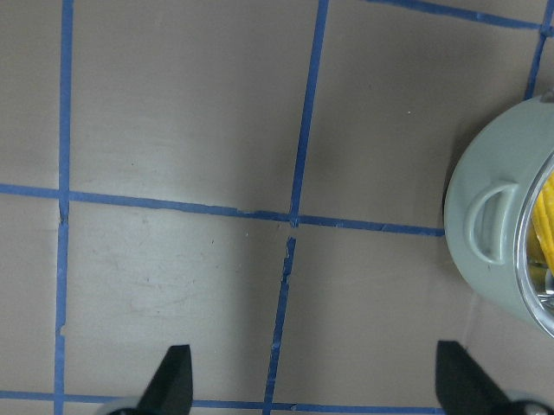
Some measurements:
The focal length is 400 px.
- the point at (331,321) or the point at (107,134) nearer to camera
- The point at (107,134) is nearer the lens.
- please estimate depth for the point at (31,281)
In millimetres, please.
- Approximately 422 millimetres.
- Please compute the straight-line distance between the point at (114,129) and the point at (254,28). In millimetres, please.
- About 171 millimetres, straight-line.
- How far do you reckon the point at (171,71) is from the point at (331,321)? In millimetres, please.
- Best guess: 324 millimetres.
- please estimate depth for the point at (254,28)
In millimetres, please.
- Its depth is about 397 millimetres.
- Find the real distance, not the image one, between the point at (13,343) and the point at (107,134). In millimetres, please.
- It's about 252 millimetres.
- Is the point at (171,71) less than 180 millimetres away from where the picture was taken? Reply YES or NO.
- NO
